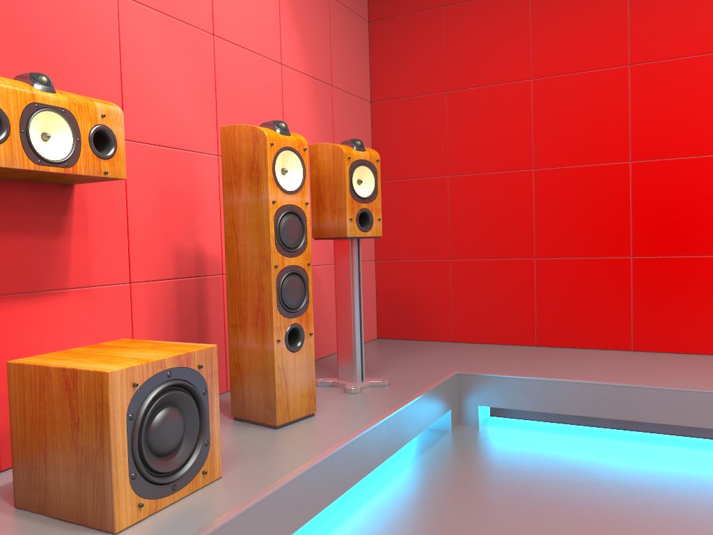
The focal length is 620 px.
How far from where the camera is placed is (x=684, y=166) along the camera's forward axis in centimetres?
312

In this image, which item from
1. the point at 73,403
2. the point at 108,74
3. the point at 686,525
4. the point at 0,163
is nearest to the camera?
the point at 73,403

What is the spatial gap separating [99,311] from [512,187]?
2.36m

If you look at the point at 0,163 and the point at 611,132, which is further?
the point at 611,132

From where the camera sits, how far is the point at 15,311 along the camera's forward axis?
5.87 feet

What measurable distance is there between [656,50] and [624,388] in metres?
1.77

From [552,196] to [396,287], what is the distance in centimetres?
109

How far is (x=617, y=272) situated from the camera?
329 cm

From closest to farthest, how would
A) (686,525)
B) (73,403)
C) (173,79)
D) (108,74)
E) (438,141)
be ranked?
(73,403) < (686,525) < (108,74) < (173,79) < (438,141)

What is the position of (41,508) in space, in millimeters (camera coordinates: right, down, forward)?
(-743, 567, 1456)

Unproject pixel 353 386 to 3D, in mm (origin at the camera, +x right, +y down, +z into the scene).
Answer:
(-13, 495, 2576)

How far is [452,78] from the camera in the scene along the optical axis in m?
3.65

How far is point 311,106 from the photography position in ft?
10.7

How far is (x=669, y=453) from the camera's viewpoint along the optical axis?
2.45 m

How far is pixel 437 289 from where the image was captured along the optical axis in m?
3.76

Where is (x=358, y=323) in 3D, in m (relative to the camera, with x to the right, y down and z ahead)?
(0.01, 0.24, 2.62)

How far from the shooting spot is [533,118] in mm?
3453

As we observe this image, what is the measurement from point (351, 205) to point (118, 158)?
38.6 inches

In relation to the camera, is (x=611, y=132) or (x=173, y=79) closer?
(x=173, y=79)

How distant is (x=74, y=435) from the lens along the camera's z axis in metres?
1.39

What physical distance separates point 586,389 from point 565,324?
33.2 inches

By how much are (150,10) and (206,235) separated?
86cm

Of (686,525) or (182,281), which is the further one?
(182,281)
